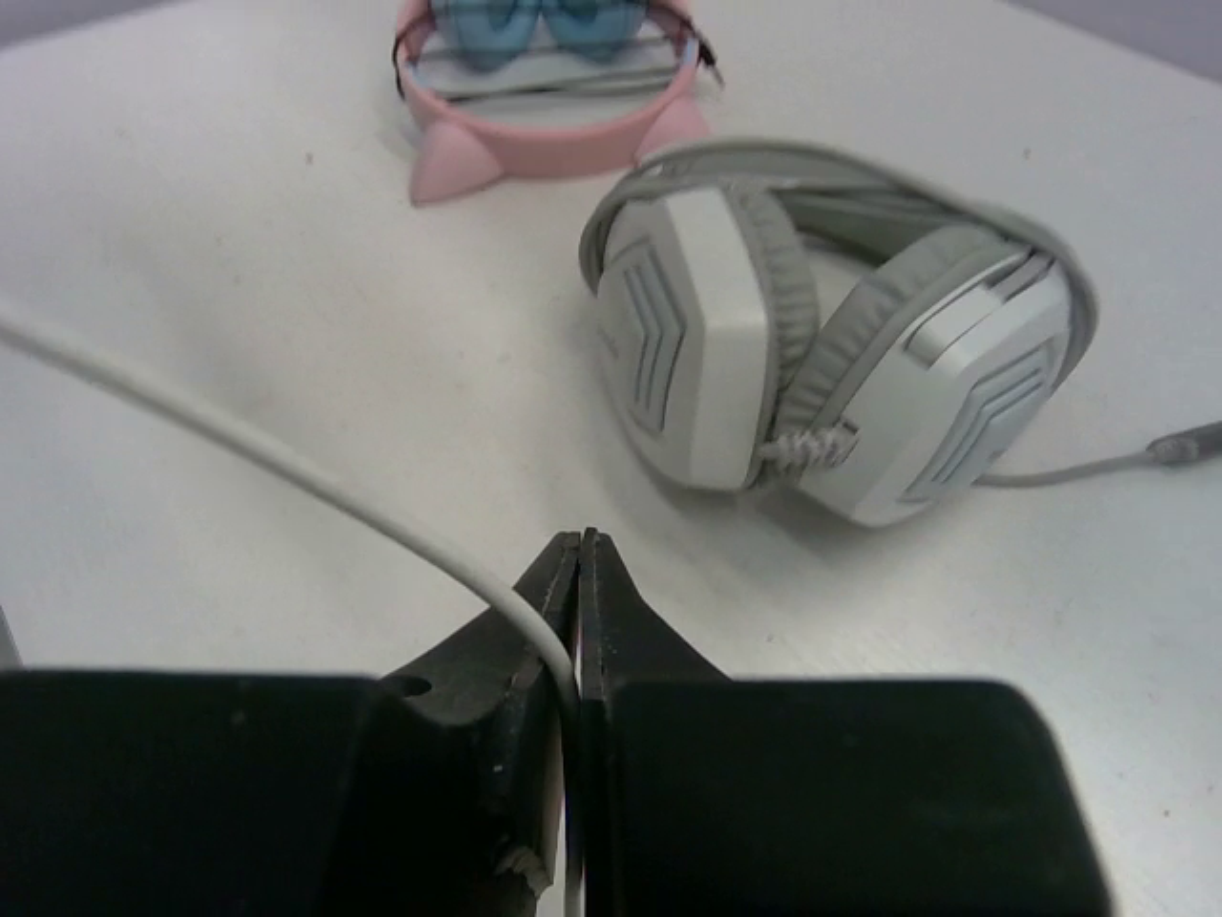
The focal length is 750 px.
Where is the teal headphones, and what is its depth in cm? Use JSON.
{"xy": [592, 39], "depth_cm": 46.9}
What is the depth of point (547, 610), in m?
0.10
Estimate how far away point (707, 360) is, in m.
0.21
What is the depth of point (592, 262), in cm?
29.8
